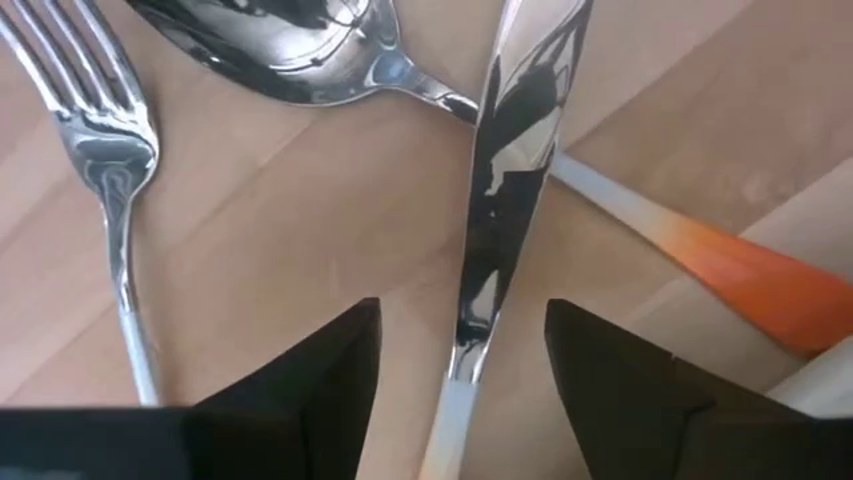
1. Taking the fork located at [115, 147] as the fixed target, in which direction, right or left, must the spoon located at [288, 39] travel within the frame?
Left.
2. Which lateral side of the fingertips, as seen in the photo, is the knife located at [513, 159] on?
Right.
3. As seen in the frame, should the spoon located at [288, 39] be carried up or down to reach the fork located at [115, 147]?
Down.
